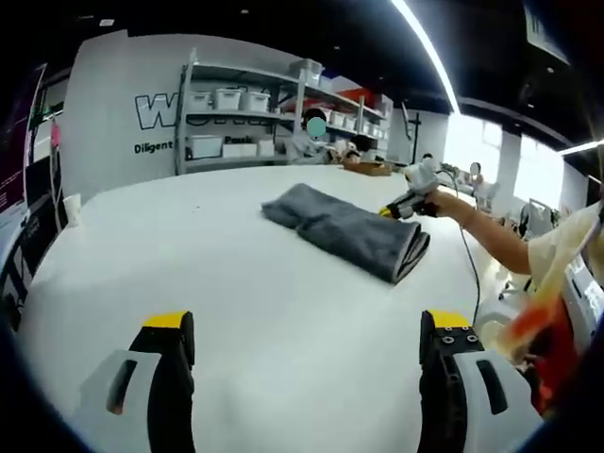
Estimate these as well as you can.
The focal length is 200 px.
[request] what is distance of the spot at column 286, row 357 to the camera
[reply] 6.0 in
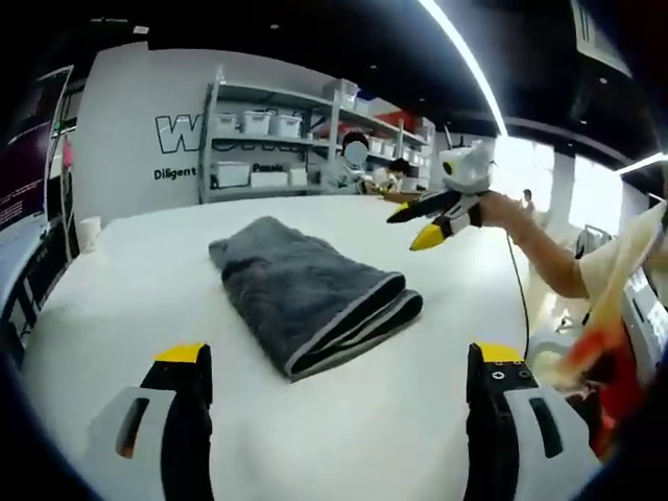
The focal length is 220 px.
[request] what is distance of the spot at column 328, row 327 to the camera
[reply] 7.6 in
